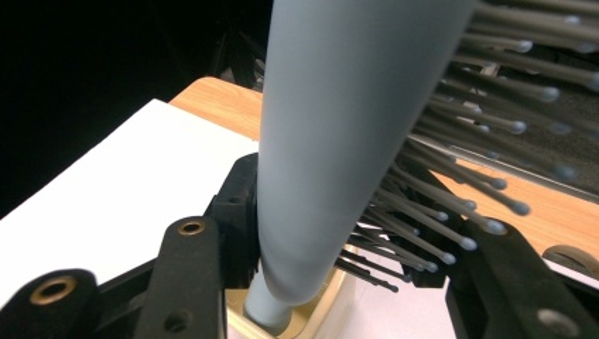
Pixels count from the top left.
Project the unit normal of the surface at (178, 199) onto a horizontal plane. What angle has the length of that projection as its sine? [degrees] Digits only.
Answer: 0
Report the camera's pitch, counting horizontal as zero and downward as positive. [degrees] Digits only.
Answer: 51
